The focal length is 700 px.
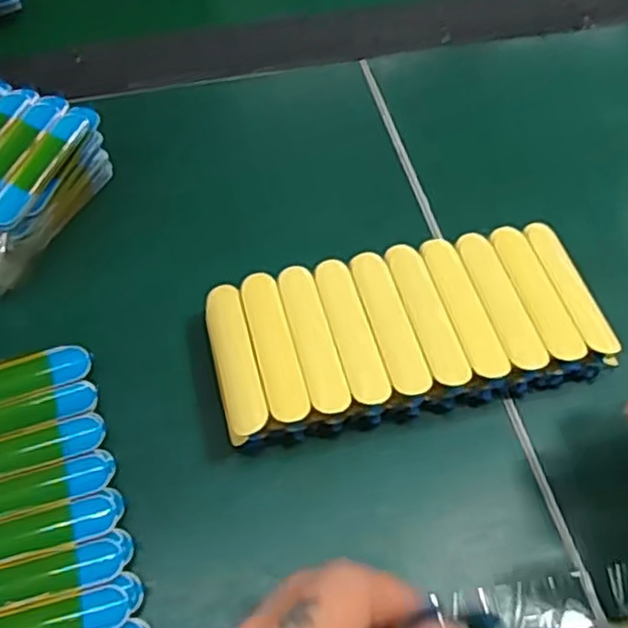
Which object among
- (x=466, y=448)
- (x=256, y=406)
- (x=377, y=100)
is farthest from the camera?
(x=377, y=100)

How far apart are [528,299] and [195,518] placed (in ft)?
0.509

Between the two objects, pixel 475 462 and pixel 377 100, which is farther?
pixel 377 100

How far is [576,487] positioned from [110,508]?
0.177 meters

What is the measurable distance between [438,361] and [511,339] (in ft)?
0.100

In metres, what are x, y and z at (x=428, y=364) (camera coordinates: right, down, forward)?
(0.043, 0.019, 0.268)

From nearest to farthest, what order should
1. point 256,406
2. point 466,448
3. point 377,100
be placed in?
1. point 256,406
2. point 466,448
3. point 377,100

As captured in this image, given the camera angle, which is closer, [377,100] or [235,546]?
[235,546]

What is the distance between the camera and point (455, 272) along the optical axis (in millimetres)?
291

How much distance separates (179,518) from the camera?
0.264 m

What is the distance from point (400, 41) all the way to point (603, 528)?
27.7 cm

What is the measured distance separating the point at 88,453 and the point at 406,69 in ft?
0.880

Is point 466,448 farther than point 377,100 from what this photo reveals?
No

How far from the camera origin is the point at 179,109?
1.198 ft

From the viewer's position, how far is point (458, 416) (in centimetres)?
28.9

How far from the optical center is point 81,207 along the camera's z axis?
326 mm

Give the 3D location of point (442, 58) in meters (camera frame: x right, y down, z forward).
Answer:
(0.073, -0.145, 0.397)

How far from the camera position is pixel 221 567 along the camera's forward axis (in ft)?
0.855

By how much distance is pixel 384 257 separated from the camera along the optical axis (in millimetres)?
293

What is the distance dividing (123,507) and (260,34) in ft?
0.893

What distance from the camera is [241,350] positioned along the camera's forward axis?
270 millimetres

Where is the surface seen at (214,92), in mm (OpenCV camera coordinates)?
(-54, -119, 373)

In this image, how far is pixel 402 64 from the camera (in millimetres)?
395
